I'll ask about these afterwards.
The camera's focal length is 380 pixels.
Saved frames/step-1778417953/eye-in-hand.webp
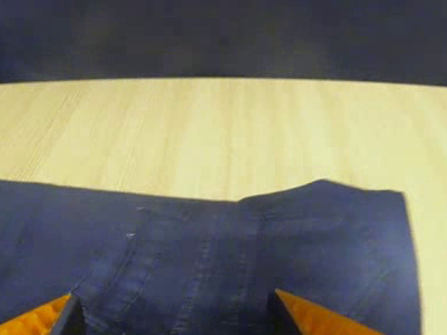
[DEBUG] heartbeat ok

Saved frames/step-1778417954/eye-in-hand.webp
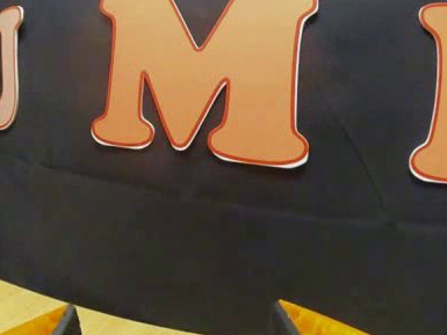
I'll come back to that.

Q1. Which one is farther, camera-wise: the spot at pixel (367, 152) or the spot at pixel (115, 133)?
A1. The spot at pixel (115, 133)

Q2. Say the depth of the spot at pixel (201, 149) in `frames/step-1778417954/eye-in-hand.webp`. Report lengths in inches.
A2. ~23.2 in

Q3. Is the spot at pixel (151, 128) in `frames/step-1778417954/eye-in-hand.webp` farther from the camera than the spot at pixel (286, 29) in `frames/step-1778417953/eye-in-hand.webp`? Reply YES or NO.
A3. YES

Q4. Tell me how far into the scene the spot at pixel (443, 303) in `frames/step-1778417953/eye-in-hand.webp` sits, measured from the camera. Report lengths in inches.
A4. ~11.6 in

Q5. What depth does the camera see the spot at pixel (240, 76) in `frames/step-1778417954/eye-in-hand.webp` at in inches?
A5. ~21.8 in

